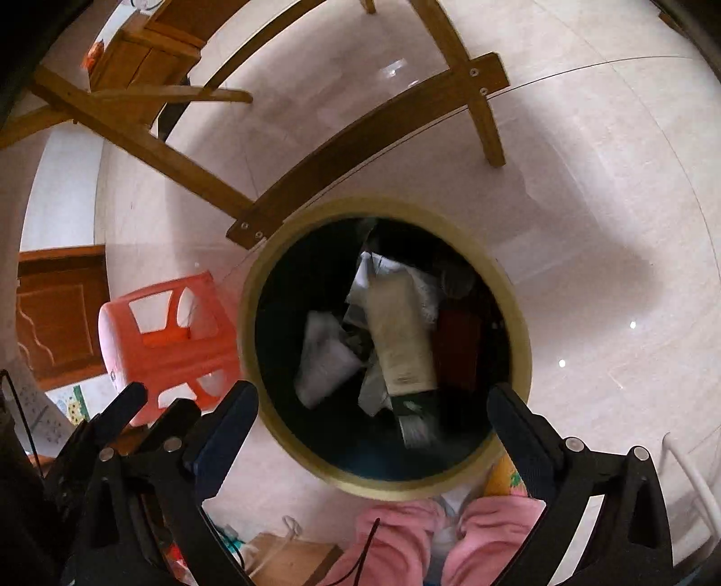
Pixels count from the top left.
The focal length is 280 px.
From the viewpoint of this photo, the trash bin at pixel <407, 376> is 26.8 cm away.
Judging by eye, the point at <373, 160> is 43.0 cm from the camera.
Between the point at <377, 396> and the point at <253, 337>, the greater distance from the camera belongs to the point at <377, 396>.
The distance from the camera to the point at <399, 407> is 27.2 cm.
Seen from the camera, the point at <241, 352> lies at a depth of 23.4 cm.
The point at <180, 126> is at a depth of 70.7 cm.
Looking through the camera, the point at <287, 450> is about 22.5 cm away.
Between the trash bin at pixel <407, 376> and the point at <287, 450>, the distance is 13.9 cm.
